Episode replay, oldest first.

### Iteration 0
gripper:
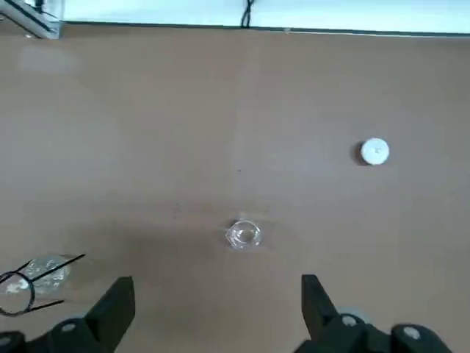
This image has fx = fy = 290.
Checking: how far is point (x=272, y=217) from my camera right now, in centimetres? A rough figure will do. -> 60 centimetres
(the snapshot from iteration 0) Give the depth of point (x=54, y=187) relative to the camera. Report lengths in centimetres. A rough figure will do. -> 64 centimetres

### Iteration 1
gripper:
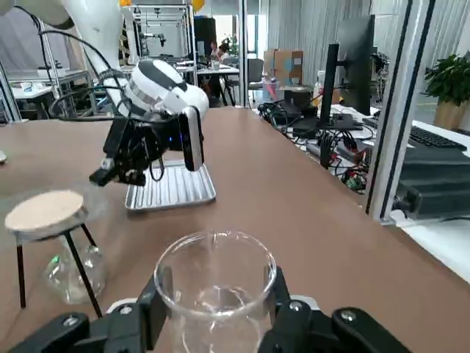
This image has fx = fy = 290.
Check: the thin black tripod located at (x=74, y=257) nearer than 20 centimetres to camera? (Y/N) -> N
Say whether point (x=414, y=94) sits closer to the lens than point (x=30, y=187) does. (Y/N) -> Y

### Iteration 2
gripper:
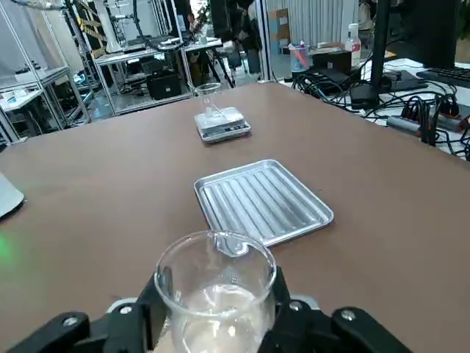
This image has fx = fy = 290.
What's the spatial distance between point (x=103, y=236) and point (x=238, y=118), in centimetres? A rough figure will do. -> 52 centimetres
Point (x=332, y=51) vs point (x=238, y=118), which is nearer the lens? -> Point (x=238, y=118)

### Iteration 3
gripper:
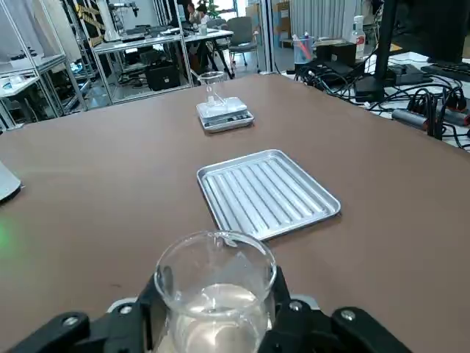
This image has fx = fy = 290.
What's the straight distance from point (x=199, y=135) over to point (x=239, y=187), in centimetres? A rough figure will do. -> 32 centimetres
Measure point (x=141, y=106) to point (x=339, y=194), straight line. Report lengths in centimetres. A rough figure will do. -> 93 centimetres
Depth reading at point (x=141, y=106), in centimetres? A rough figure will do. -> 117 centimetres
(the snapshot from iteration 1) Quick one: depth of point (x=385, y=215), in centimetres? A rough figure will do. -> 55 centimetres
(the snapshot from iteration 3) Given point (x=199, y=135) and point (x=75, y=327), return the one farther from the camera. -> Point (x=199, y=135)
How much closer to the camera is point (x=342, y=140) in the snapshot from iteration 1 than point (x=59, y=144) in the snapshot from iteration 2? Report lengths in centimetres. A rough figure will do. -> 17 centimetres
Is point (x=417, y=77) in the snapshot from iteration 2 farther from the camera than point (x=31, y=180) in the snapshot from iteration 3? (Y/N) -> Y
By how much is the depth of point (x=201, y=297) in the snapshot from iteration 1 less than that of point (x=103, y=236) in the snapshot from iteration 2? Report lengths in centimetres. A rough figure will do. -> 35 centimetres
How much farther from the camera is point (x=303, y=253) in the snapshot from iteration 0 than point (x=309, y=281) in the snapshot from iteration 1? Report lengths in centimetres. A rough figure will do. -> 17 centimetres
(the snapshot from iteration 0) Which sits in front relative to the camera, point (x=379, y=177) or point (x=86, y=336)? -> Point (x=86, y=336)
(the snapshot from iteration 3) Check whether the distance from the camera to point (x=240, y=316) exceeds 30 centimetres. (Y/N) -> N
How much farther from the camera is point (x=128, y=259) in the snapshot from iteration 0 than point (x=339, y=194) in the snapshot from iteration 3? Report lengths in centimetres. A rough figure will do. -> 12 centimetres
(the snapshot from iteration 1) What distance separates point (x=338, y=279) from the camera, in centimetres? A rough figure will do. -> 42 centimetres
